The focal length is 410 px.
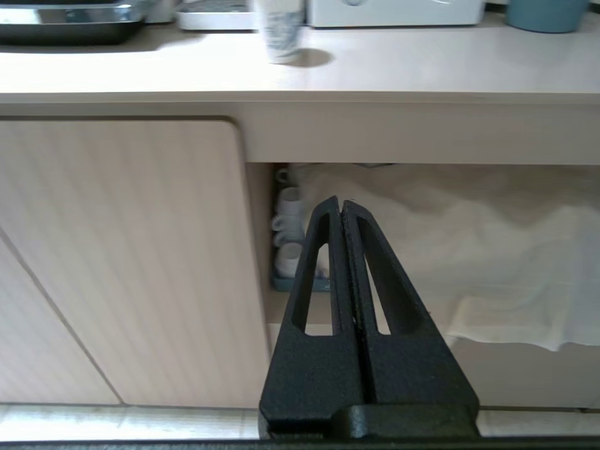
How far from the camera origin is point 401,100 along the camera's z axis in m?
0.487

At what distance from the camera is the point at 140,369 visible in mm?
932

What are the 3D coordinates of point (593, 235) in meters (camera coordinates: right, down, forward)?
(0.551, 0.020, 0.749)

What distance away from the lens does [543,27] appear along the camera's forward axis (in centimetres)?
63.2

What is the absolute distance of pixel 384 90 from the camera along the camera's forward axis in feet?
1.576

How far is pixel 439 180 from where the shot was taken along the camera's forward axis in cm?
80.1

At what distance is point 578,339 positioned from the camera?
0.796 meters

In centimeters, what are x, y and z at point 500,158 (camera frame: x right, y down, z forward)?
(26.9, -8.9, 54.0)

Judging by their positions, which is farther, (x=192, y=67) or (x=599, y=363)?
(x=599, y=363)

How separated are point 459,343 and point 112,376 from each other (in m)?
0.795

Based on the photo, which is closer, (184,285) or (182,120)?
(182,120)

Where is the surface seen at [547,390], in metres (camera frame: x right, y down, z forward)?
(0.605, 0.403, 0.971)

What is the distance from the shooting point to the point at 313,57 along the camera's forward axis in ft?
1.857

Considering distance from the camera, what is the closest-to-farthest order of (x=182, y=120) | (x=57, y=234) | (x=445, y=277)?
(x=182, y=120) < (x=57, y=234) < (x=445, y=277)

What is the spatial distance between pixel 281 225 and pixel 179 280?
0.804 ft

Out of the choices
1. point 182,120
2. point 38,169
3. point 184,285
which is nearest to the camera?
point 182,120

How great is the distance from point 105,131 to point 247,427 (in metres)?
0.838

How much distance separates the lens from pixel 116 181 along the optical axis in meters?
0.575

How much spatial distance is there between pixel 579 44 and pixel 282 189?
22.31 inches

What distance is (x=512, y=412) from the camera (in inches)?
41.61

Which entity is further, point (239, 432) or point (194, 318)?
point (239, 432)

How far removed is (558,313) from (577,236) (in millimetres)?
156

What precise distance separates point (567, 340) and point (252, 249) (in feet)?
2.137
